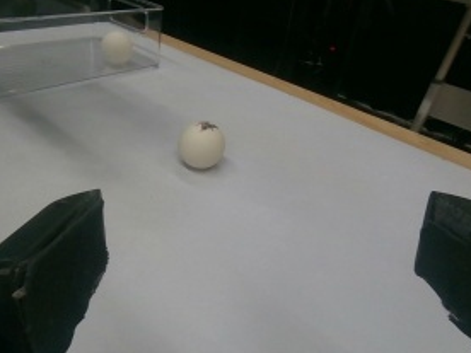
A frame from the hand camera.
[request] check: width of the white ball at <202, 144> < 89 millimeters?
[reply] Yes.
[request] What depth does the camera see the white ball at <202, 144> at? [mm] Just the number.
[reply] 294
